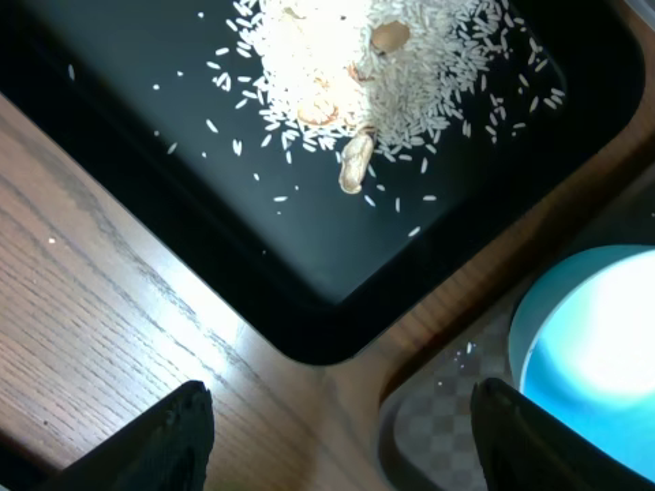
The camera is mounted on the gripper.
Query: How far is the black tray @ (318, 268) displaced sideways from the gripper fingers?
Result: Left 0.4 in.
Query: Distance the end effector must still advance to come level with the black tray @ (318, 268)?
A) 5.0 in
B) 7.6 in
C) 3.2 in
Result: A
